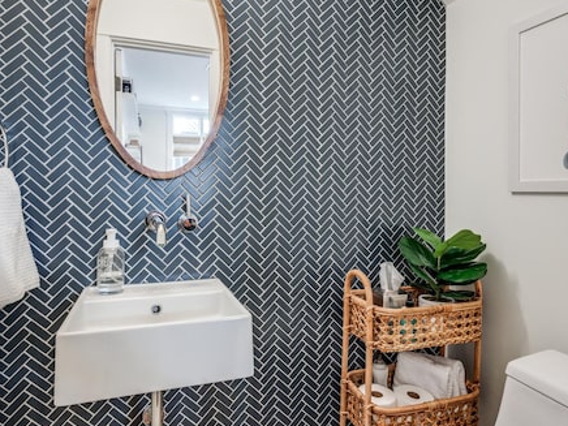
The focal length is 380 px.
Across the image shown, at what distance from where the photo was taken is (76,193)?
1258 mm

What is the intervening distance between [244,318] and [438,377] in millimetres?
849

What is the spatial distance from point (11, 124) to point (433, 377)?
172 centimetres

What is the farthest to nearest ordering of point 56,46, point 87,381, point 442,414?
1. point 442,414
2. point 56,46
3. point 87,381

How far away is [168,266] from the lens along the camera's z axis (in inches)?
54.3

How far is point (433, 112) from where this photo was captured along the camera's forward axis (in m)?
1.76

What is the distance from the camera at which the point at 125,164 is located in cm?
131

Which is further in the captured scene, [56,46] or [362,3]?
[362,3]

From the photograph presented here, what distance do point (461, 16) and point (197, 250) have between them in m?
1.51

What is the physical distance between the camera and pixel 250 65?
144 cm

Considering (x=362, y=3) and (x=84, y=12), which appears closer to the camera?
(x=84, y=12)

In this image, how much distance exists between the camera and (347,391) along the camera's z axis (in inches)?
61.7

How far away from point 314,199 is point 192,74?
680 millimetres

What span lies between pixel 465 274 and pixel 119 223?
48.6 inches

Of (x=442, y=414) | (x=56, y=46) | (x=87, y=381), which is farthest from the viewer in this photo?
(x=442, y=414)

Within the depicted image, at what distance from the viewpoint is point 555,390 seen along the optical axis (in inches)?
42.1

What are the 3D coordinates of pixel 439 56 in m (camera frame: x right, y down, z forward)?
(0.71, -0.72, 1.75)

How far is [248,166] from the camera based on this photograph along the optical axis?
146 cm

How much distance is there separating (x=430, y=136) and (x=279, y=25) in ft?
2.76

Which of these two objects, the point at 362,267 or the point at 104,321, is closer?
the point at 104,321

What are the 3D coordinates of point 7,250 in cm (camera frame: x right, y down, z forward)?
(-77, 10, 104)

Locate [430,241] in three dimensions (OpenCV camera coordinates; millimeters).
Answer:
(540, 103, 1448)

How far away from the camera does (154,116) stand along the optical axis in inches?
53.2
